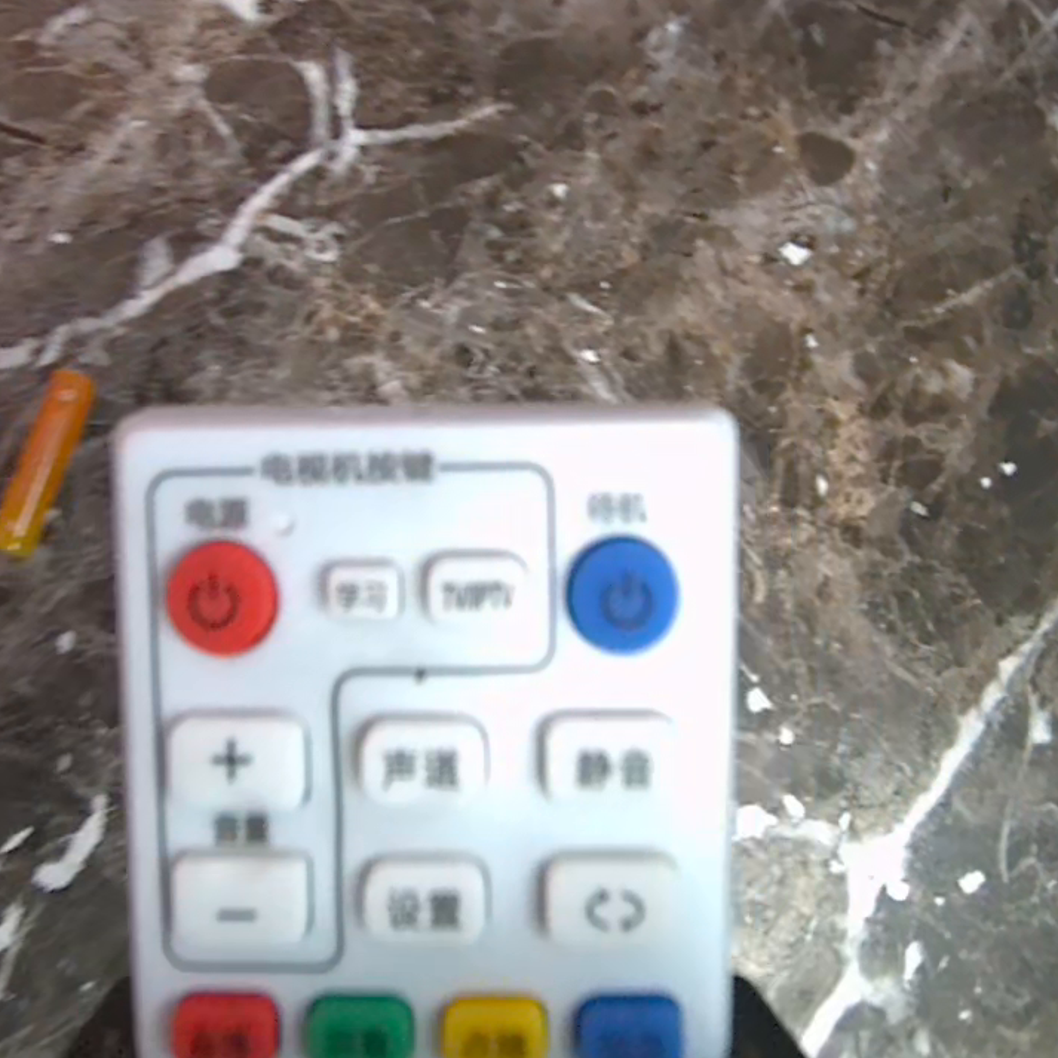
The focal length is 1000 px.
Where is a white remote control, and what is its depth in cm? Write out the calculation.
Position in the image: (423, 597)
Opposite edges: (131, 893), (729, 893)
Size in the image = 729 - 131 = 598 px
True size: about 4.7 cm
Depth = focal length * true size / size in the image = 1000 * 4.7 / 598 = 7.9 cm
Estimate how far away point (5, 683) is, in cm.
23.3
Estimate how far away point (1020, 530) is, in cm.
27.0
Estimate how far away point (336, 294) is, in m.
0.261
